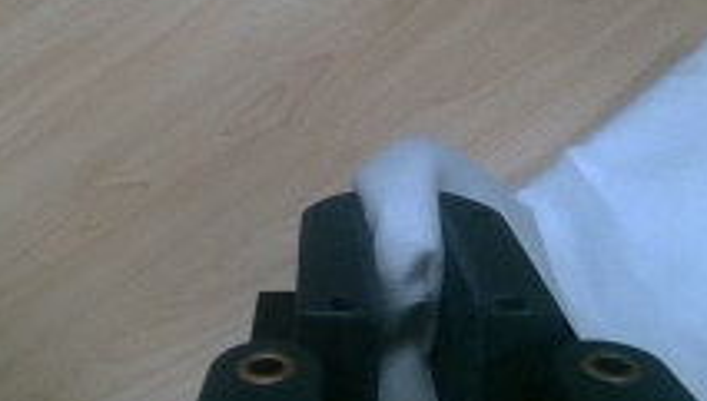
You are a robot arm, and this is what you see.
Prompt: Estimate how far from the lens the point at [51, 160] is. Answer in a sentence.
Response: The point at [51, 160] sits 29.9 centimeters from the camera.

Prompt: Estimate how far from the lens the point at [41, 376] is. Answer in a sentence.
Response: The point at [41, 376] sits 25.5 centimeters from the camera.

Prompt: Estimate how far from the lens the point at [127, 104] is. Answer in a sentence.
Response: The point at [127, 104] sits 31.3 centimeters from the camera.

